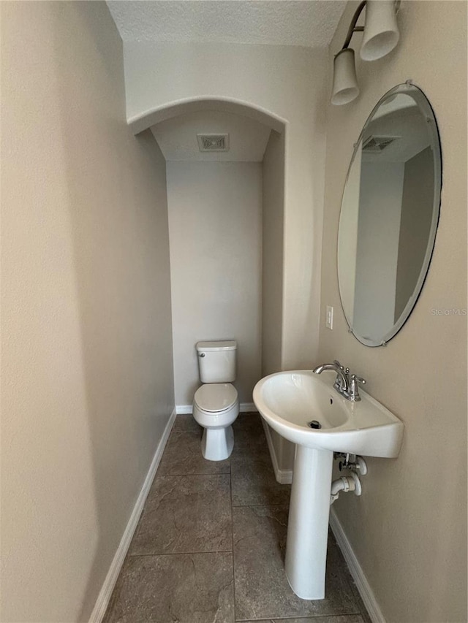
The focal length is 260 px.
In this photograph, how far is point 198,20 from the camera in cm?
118

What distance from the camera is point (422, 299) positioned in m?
0.77

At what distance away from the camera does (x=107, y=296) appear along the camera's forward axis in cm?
116

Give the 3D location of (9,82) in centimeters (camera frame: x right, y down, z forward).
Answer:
(-57, -58, 65)

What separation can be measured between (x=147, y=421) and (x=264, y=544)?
932mm

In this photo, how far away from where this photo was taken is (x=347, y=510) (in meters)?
1.25

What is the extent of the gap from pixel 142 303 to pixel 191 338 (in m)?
0.94

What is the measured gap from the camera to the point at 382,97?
0.94 metres

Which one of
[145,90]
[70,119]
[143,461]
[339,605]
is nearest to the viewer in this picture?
[70,119]

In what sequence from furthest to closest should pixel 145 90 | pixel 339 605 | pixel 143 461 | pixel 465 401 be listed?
pixel 143 461 > pixel 145 90 > pixel 339 605 > pixel 465 401

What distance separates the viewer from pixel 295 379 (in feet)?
4.32

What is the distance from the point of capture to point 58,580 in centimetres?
78

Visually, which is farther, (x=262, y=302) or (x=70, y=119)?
(x=262, y=302)

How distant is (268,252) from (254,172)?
2.64 feet

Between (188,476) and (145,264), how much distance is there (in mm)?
1468

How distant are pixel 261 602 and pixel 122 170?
2102 millimetres

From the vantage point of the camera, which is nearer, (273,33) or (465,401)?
(465,401)

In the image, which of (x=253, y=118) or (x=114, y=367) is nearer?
(x=114, y=367)

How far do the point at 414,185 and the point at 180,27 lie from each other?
4.34 feet

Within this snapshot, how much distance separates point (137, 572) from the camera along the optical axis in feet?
3.92

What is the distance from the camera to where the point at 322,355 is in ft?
4.96

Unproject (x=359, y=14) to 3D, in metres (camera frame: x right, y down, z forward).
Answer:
(0.46, -1.09, 0.94)

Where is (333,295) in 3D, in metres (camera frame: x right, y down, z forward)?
(0.53, -0.09, 1.36)
